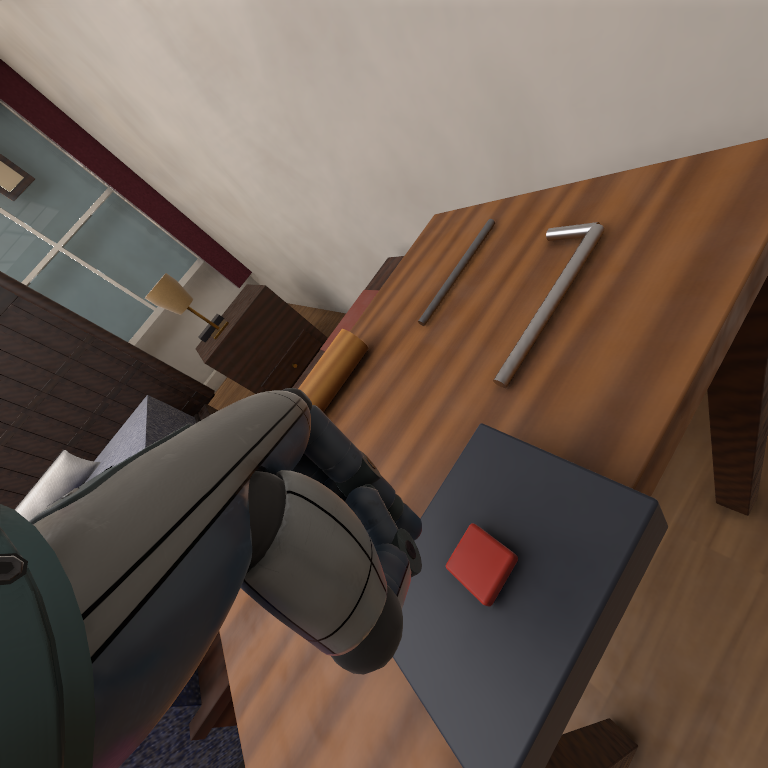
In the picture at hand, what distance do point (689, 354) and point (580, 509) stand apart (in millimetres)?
130

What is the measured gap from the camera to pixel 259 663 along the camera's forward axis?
0.933 ft

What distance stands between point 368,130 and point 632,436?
0.918m

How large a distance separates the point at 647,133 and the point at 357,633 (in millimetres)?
726

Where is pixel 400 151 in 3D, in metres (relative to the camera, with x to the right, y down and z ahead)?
(0.040, -0.569, 0.813)

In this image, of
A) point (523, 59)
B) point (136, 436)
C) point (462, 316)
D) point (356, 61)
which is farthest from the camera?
point (136, 436)

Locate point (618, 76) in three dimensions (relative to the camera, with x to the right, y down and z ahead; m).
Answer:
(0.327, -0.429, 0.464)

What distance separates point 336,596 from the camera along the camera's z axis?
0.255ft

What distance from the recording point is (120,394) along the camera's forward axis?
7.007 ft

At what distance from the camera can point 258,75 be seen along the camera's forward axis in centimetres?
87.8

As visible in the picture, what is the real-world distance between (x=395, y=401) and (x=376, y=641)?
274mm

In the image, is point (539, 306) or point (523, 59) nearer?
point (539, 306)

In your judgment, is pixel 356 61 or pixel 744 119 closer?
pixel 744 119

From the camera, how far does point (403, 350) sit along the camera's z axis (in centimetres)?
39.5

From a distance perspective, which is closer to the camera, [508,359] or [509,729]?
[509,729]

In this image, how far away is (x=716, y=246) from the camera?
22.9 centimetres

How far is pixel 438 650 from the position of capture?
16.7 centimetres

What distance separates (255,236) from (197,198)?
47.6 cm

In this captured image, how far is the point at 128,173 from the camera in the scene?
255.2 centimetres

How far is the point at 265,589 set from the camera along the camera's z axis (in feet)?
0.241

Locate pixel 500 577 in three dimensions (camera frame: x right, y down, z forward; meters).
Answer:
(0.056, 0.093, 0.159)

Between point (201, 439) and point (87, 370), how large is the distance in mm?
2606

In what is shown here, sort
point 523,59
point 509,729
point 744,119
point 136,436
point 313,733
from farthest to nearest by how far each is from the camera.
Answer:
point 136,436, point 523,59, point 744,119, point 313,733, point 509,729
